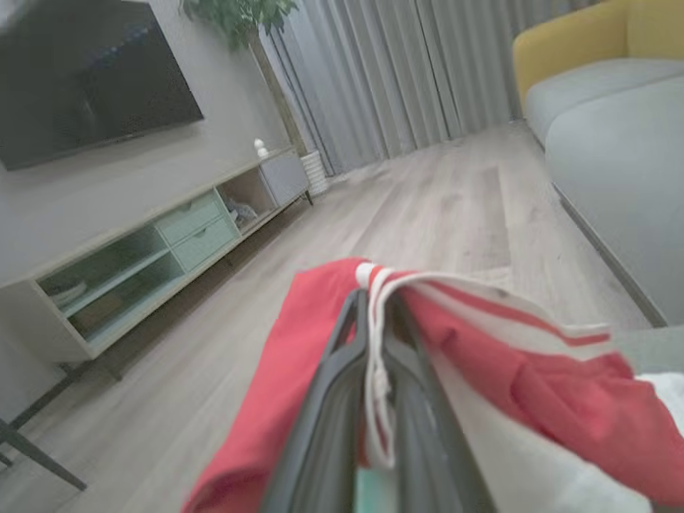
Distance of pixel (303, 262) from the lens?
Options: 0.86 metres | 1.25 metres | 1.83 metres
1.83 metres
Does pixel (279, 117) appear deeper in the image than pixel (98, 18)?
Options: Yes | No
Yes
Which object, pixel (264, 185) or pixel (8, 255), has more distance to the camera?
Options: pixel (264, 185) | pixel (8, 255)
pixel (264, 185)
From pixel (162, 159), how far is pixel (303, 262)?
Options: 0.56 metres | 0.27 metres | 1.12 metres
1.12 metres
Looking at this photo, what's the depth of pixel (162, 159)?
Options: 1.52 metres | 2.18 metres
2.18 metres
What's the 3D distance pixel (264, 185) to pixel (98, 18)?
Options: 1.20 metres | 2.27 metres | 0.64 metres | 4.29 metres
1.20 metres
Estimate how far from the lens pixel (467, 52) is.
Options: 3.02 metres | 1.60 metres | 5.69 metres
3.02 metres
What's the 3D distance pixel (467, 52) to pixel (279, 117)?
Options: 0.85 metres | 1.77 metres | 0.41 metres | 3.68 metres
1.77 metres
